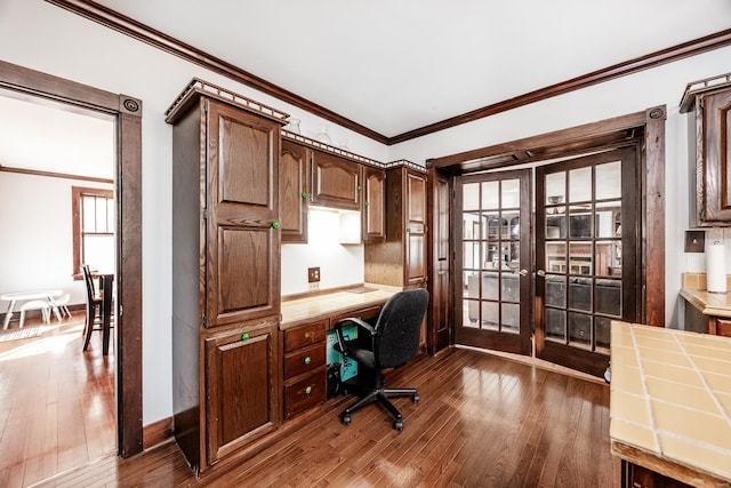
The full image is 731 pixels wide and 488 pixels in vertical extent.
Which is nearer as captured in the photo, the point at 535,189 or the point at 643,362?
the point at 643,362

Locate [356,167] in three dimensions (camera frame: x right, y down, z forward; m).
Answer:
(-0.08, -0.74, 2.87)

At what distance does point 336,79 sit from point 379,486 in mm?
2832

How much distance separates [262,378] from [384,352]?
0.82 meters

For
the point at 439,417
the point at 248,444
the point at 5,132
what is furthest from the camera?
the point at 5,132

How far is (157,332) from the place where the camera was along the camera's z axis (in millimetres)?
1940

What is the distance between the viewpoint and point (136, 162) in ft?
6.02

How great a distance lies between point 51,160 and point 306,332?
17.4ft

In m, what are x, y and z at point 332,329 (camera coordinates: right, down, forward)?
(-0.26, 0.69, 2.37)

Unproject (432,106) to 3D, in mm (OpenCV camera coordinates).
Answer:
(673, -1381, 2977)

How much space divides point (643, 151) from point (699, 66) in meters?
0.58

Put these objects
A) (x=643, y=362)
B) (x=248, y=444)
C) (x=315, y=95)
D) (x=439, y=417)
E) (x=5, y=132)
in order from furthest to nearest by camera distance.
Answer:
(x=5, y=132), (x=315, y=95), (x=439, y=417), (x=248, y=444), (x=643, y=362)

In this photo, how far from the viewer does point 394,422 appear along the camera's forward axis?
2068mm

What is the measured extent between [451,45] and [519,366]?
2998 mm

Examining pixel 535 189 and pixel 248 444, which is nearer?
pixel 248 444

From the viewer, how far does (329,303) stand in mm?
2641

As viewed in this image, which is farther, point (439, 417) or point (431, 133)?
point (431, 133)

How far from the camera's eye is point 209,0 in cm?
167

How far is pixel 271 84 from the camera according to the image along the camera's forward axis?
8.23ft

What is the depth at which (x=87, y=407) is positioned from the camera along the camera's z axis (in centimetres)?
233

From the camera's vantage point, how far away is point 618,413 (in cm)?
64

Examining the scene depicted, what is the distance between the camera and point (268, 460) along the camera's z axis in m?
1.78

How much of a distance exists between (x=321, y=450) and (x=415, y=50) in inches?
109
